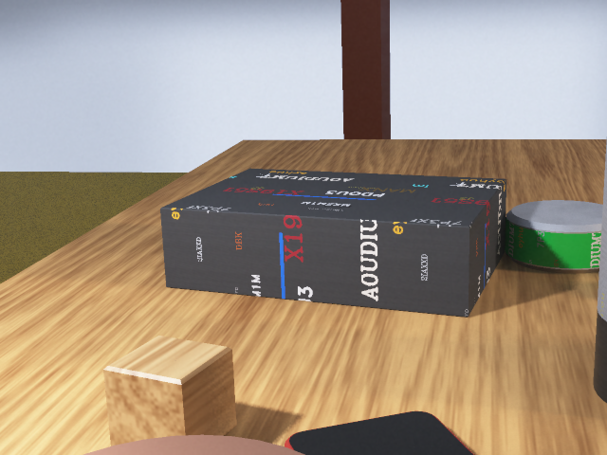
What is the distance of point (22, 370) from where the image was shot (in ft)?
1.548

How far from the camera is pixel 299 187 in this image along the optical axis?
0.636 meters

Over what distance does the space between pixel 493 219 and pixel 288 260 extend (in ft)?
0.483

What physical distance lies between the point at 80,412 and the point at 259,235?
186 millimetres

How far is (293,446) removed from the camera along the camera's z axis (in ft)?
1.193

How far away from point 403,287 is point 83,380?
7.89 inches

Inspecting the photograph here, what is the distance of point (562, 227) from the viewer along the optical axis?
59.4cm

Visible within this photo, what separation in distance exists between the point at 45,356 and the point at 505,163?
66.0cm

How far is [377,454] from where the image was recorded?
0.355 meters

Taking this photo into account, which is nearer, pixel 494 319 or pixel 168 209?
pixel 494 319

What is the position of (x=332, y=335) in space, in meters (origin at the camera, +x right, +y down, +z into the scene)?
(0.017, 0.063, 0.506)

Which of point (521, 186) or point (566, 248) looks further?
point (521, 186)

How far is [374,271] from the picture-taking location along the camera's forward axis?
0.541 m

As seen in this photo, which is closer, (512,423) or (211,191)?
(512,423)

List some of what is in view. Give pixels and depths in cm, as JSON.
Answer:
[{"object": "box", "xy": [340, 239], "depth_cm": 54.4}, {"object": "cube", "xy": [171, 391], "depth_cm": 35.8}]

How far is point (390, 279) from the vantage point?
53.8 centimetres

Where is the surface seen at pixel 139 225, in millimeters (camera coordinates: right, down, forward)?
(-148, -2, 778)

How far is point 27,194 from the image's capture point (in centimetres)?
459.9
